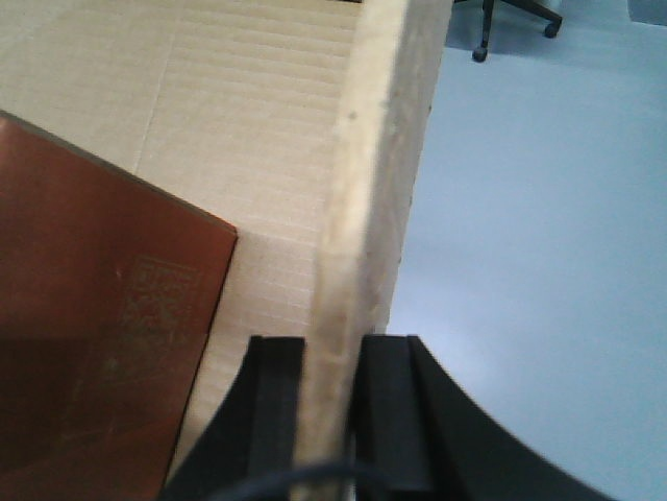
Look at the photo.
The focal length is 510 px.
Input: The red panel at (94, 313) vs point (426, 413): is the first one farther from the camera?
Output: yep
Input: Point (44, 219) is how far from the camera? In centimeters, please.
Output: 16.0 cm.
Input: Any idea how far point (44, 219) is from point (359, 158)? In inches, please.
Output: It comes to 4.7 in.
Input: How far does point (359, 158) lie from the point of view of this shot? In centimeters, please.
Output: That's 8.8 cm.
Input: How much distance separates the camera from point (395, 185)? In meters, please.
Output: It's about 0.118 m away.
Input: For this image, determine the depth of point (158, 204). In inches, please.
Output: 8.3 in.
